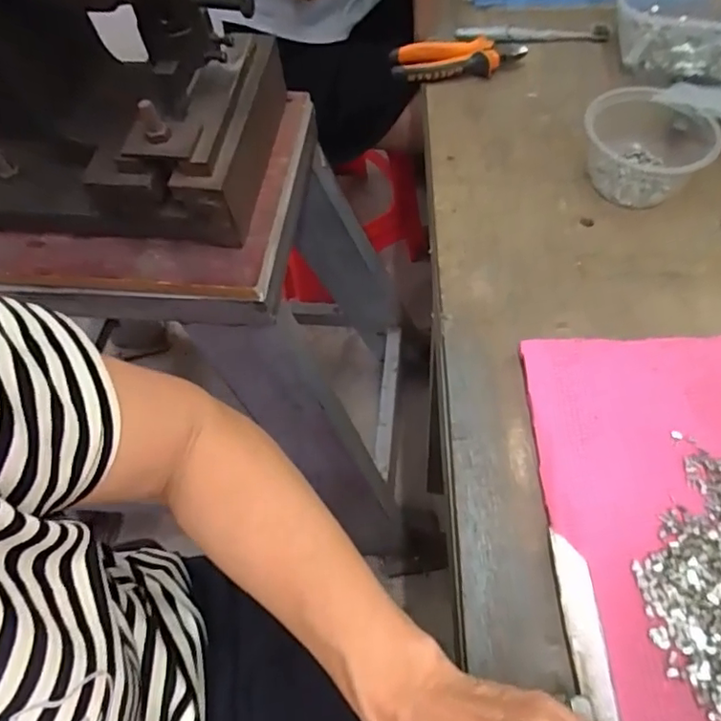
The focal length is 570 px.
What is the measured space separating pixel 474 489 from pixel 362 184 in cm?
127.4

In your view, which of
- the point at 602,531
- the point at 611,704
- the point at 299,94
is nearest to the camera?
the point at 611,704

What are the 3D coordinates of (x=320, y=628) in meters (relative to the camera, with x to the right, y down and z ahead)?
(-0.020, 0.142, 0.318)

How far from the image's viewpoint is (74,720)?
246mm

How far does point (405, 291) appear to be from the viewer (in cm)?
133.7

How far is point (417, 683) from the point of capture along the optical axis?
0.301m

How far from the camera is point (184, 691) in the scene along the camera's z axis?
379 millimetres

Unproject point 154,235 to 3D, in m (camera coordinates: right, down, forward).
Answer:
(-0.195, -0.121, 0.565)

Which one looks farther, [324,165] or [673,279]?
[324,165]

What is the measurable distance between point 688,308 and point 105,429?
0.427m

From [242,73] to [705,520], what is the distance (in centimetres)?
53.5

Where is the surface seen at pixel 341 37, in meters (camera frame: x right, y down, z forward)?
(-0.027, -0.498, 0.861)

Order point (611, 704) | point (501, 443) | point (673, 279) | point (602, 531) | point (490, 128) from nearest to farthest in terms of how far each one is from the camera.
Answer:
point (611, 704)
point (602, 531)
point (501, 443)
point (673, 279)
point (490, 128)

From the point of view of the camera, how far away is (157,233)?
0.561 m

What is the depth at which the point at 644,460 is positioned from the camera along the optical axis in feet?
1.238

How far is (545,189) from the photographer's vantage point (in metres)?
0.522

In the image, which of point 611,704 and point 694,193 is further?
point 694,193

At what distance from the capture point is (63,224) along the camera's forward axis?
1.850ft

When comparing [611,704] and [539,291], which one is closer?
[611,704]

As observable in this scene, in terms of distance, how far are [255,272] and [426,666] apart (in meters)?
0.369

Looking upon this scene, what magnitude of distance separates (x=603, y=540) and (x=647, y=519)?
0.033 meters

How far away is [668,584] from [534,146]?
16.33 inches

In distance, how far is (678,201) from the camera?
497 mm
